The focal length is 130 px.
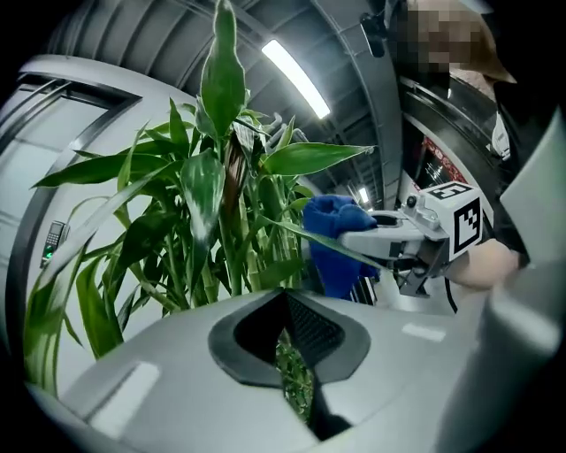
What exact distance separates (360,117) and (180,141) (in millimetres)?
2806

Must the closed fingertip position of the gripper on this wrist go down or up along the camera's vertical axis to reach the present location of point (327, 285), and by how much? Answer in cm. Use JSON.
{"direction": "down", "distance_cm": 3.0}

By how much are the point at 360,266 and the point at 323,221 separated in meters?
0.074

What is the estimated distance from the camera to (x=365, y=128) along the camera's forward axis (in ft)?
6.456

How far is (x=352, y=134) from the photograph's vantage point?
207.0cm

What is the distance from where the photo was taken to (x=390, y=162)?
8.197ft

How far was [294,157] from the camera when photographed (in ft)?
0.723

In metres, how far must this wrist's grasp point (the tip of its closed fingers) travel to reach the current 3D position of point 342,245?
0.072

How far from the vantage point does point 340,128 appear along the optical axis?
1.957 meters

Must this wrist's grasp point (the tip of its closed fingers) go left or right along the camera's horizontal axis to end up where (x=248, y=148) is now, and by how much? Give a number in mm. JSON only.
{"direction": "left", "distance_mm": 54}

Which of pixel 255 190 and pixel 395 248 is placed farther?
pixel 255 190

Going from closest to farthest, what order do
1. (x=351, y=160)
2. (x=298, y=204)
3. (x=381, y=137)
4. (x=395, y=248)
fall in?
(x=395, y=248) < (x=298, y=204) < (x=381, y=137) < (x=351, y=160)

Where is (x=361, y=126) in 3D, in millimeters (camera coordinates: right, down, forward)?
(1479, -1806, 1926)

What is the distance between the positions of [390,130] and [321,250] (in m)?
3.058

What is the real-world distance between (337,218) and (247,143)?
155 mm

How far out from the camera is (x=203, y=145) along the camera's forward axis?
0.235m

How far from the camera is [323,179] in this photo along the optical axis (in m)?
3.046

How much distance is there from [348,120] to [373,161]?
1379 mm

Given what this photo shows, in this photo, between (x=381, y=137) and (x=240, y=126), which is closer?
(x=240, y=126)

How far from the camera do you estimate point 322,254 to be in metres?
0.160

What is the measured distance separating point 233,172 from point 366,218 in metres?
0.178

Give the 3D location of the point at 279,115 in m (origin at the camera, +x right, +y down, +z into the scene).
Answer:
(-0.030, -1.381, 1.431)

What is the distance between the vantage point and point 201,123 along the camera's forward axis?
0.205 metres

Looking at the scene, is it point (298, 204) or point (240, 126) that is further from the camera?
point (298, 204)

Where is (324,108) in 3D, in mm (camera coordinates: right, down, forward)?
(578, -1558, 1427)

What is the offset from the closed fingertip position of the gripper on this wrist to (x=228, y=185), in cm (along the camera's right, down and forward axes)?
(-8.0, -10.6, 6.3)

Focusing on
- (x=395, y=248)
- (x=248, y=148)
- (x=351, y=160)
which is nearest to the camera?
(x=395, y=248)
